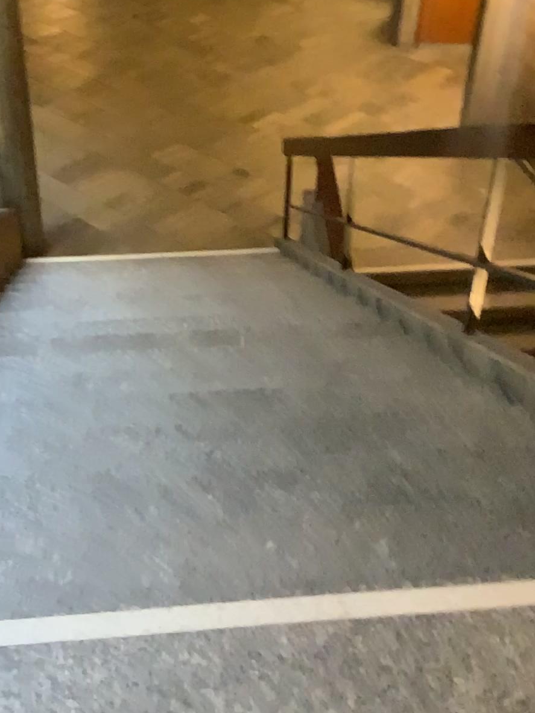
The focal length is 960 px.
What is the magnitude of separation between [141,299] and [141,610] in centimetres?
293

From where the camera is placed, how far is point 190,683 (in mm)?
1569

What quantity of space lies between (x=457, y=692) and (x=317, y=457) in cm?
101

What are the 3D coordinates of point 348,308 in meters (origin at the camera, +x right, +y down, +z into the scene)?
(0.37, -0.22, 4.39)

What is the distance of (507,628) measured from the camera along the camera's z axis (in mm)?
1691

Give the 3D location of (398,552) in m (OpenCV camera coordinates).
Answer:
(0.26, 0.39, 1.99)

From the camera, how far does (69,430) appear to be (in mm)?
2816

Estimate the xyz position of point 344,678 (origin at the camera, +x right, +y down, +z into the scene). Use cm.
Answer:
(12, 51, 159)

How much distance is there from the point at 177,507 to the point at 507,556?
727 mm

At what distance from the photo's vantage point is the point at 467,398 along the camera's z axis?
3.00 metres

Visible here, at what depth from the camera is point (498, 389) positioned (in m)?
3.11

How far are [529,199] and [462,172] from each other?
417 mm

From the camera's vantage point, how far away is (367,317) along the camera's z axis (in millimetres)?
4242

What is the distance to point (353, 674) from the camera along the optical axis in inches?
63.0

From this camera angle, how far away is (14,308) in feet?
14.4

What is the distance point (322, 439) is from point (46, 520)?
0.86m

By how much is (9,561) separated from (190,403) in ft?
3.99

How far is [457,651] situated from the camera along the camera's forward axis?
1.64 m
